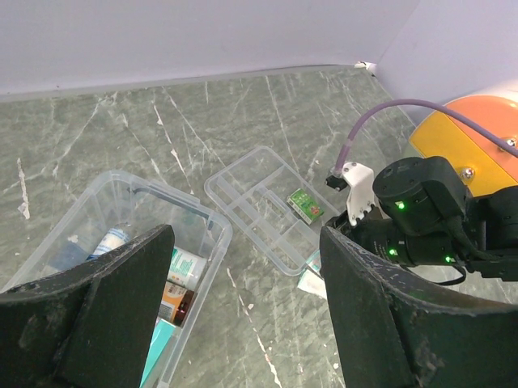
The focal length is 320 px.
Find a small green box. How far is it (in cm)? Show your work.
Location: (301, 201)
Endpoints: (293, 193), (317, 218)
Apparent span = sqrt((317 - 293)^2 + (218 - 193)^2) = 35 px
Actual span ≈ 6.1 cm
Depth = focal length * actual span / apparent span = 320 * 6.1 / 35 = 55.8 cm
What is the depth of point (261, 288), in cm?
46.2
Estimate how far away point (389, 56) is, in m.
0.875
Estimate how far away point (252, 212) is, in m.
0.526
